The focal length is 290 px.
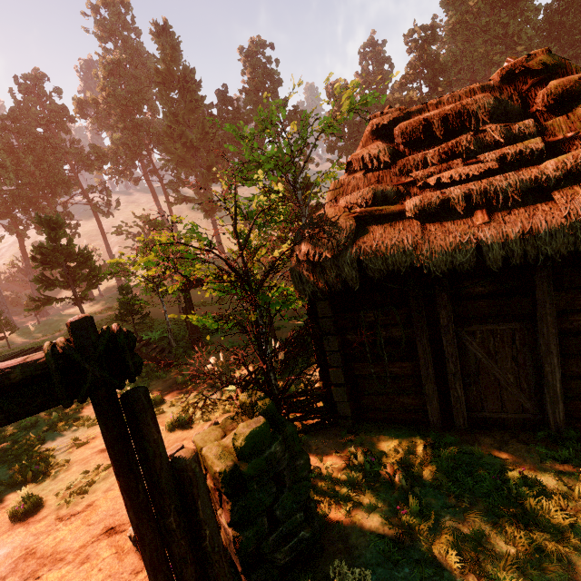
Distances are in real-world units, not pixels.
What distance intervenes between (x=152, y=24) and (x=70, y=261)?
39.1 metres

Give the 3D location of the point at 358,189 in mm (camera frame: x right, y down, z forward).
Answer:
(1359, -2033, 5836)

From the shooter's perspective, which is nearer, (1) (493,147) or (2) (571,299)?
(2) (571,299)

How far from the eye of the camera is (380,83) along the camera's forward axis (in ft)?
162

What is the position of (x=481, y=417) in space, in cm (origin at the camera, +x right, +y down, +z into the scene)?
(359, 238, 546)

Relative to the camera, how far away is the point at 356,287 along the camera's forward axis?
5219 millimetres

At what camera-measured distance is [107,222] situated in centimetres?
7400

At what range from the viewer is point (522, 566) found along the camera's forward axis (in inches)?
124

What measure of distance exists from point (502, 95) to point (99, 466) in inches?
442

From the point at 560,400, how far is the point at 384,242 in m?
3.85

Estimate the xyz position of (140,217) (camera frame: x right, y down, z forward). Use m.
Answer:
(-22.40, -10.90, 43.31)

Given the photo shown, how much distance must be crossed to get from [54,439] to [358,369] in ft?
29.3

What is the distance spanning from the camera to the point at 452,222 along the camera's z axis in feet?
15.0

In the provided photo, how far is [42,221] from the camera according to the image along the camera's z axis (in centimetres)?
2016

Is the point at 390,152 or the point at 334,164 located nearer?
the point at 390,152

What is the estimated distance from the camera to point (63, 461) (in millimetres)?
7047

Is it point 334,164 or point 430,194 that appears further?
point 334,164

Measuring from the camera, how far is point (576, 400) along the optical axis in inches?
186

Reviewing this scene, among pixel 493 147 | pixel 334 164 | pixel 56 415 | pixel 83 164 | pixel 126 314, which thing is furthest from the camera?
pixel 83 164

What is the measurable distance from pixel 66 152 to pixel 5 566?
151ft

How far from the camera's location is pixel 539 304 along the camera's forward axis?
4586 millimetres

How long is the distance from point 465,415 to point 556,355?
1.79m

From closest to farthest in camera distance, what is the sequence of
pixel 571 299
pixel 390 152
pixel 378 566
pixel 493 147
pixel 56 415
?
pixel 378 566 < pixel 571 299 < pixel 493 147 < pixel 390 152 < pixel 56 415
